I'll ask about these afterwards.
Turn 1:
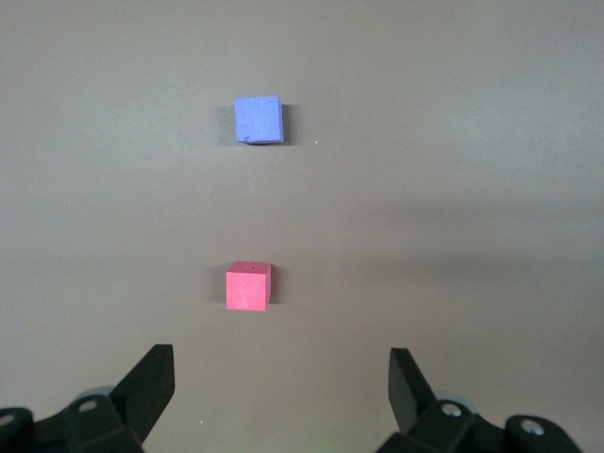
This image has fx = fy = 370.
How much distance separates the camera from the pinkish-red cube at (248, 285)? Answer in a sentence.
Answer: Along the camera's viewing axis, the pinkish-red cube at (248, 285) is 54.9 cm out.
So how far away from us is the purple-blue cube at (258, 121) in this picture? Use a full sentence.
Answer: The distance between the camera and the purple-blue cube at (258, 121) comes out to 50.6 cm.
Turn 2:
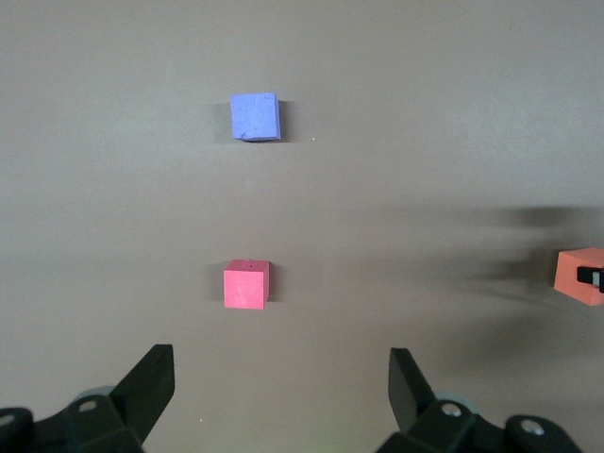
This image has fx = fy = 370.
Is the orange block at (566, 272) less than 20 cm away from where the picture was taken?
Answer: No
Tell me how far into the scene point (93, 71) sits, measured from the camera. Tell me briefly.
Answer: Looking through the camera, point (93, 71) is about 55.3 cm away.
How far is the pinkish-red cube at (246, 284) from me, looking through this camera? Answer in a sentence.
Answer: From the viewpoint of this photo, the pinkish-red cube at (246, 284) is 54.6 cm away.
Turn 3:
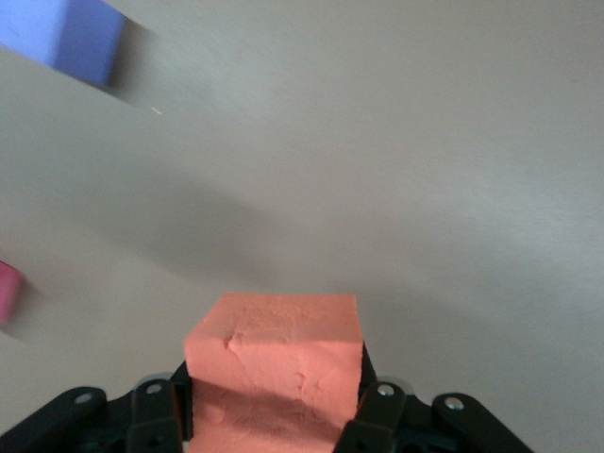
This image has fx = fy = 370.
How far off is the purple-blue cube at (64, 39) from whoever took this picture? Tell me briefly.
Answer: The depth of the purple-blue cube at (64, 39) is 24.9 cm.
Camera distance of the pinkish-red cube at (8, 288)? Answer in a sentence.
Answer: By my estimate, the pinkish-red cube at (8, 288) is 34.2 cm from the camera.
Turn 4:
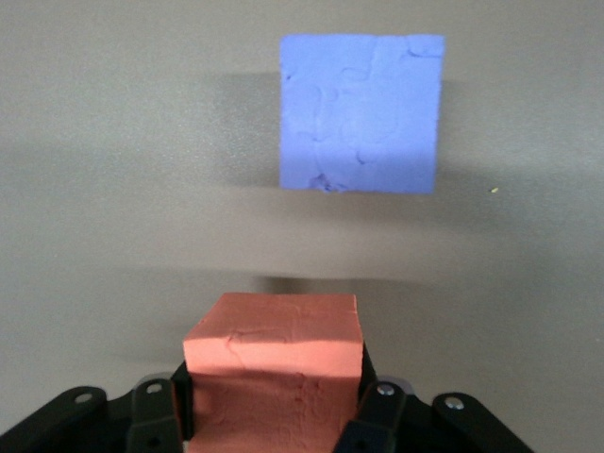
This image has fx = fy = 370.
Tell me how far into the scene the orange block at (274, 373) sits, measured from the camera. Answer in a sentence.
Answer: The orange block at (274, 373) appears at a camera distance of 12.1 cm.
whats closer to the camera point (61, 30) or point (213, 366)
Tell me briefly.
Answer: Depth-wise, of point (61, 30) and point (213, 366), the nearer is point (213, 366).
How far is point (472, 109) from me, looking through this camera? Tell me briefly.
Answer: The scene depth at point (472, 109) is 19.5 cm.
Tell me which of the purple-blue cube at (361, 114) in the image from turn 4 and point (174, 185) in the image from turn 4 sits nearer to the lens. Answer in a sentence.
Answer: Between the purple-blue cube at (361, 114) in the image from turn 4 and point (174, 185) in the image from turn 4, the one closer to the camera is the purple-blue cube at (361, 114) in the image from turn 4.
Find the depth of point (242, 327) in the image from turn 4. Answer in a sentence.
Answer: From the lens, point (242, 327) in the image from turn 4 is about 13.0 cm away.
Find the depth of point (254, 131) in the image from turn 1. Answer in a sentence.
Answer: Measured from the camera, point (254, 131) in the image from turn 1 is 50.9 cm away.
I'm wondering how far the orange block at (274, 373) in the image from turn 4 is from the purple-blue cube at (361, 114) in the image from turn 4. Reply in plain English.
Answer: Straight-line distance, the purple-blue cube at (361, 114) in the image from turn 4 to the orange block at (274, 373) in the image from turn 4: 10.0 cm.
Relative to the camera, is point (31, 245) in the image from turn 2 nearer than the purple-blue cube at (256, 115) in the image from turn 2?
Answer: No
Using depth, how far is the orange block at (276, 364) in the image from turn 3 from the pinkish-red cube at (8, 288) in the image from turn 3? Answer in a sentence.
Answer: distance from the orange block at (276, 364) in the image from turn 3 to the pinkish-red cube at (8, 288) in the image from turn 3 is roughly 35.0 cm
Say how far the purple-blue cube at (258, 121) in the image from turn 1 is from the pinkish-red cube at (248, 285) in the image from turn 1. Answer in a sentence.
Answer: The distance of the purple-blue cube at (258, 121) in the image from turn 1 from the pinkish-red cube at (248, 285) in the image from turn 1 is about 23.8 cm.
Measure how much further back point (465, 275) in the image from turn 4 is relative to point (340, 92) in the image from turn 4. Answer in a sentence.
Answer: Taking point (340, 92) in the image from turn 4 as the reference, point (465, 275) in the image from turn 4 is farther away by 7.1 cm.
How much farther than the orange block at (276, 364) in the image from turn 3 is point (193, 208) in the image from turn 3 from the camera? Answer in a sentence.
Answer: From the viewpoint, point (193, 208) in the image from turn 3 is farther than the orange block at (276, 364) in the image from turn 3 by approximately 19.4 cm.
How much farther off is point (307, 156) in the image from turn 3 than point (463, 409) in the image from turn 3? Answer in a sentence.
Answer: Compared with point (463, 409) in the image from turn 3, point (307, 156) in the image from turn 3 is farther from the lens by 19.3 cm.
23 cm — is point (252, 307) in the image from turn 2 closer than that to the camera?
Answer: No
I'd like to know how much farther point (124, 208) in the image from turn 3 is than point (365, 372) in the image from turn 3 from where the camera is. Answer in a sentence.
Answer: Measured from the camera, point (124, 208) in the image from turn 3 sits behind point (365, 372) in the image from turn 3 by 19.2 cm.
